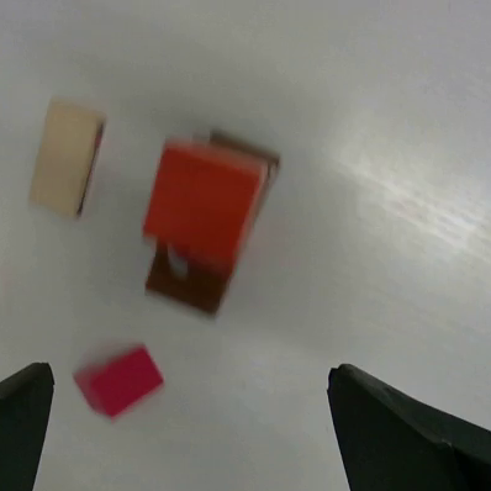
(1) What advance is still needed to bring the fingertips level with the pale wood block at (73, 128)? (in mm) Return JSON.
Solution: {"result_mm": 162}
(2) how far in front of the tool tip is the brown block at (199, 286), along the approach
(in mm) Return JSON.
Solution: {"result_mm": 39}
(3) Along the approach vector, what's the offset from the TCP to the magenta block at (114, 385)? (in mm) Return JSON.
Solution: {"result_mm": 74}
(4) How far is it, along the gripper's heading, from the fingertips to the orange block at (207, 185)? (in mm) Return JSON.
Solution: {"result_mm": 30}
